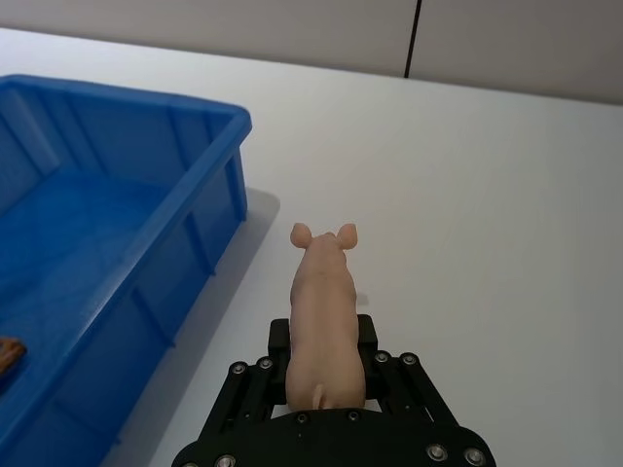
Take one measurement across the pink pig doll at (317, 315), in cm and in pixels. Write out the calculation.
Real span ~ 2.7 cm
Opposite edges: (290, 317), (356, 314)
Span in the image = sqrt((356 - 290)**2 + (317 - 314)**2) = 66 px
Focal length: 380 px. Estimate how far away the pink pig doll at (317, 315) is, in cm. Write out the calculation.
Depth = focal length * real span / span in the image = 380 * 2.7 / 66 = 15.5 cm
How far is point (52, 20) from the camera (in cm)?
48.0
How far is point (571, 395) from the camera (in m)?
0.177
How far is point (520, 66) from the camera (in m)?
0.364
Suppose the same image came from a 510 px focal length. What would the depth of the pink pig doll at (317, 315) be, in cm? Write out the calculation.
Depth = focal length * real span / span in the image = 510 * 2.7 / 66 = 20.9 cm
